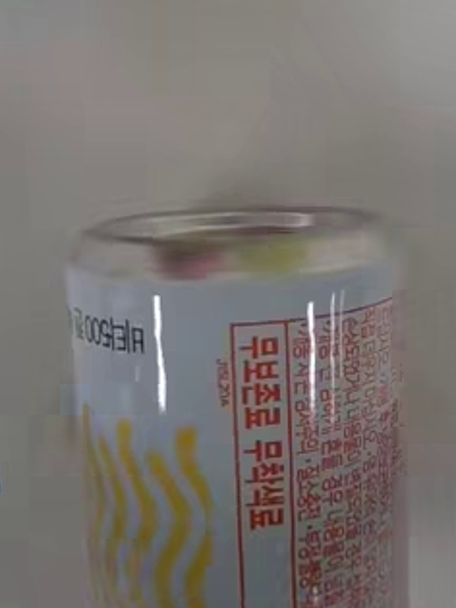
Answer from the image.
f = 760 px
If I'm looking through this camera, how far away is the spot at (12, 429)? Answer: 156 mm
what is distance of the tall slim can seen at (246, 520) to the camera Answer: 102 mm
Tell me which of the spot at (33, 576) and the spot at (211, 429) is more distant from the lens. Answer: the spot at (33, 576)
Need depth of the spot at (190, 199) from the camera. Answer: 145 mm
